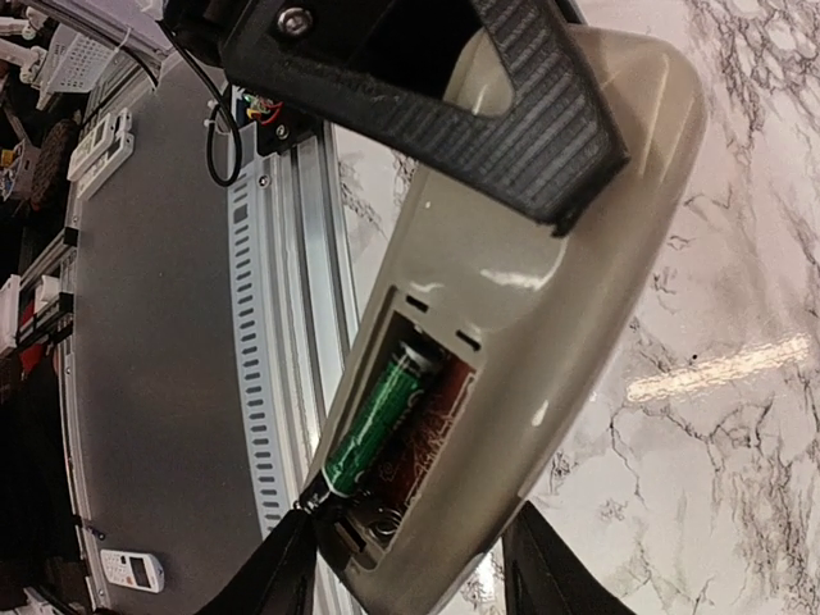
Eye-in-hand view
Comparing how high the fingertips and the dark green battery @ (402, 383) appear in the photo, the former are lower.
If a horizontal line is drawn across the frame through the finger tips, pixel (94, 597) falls below it.
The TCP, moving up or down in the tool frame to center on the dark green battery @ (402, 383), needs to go 3.9 centimeters up.
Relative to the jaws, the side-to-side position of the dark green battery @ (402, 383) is 0.2 centimeters to the left.
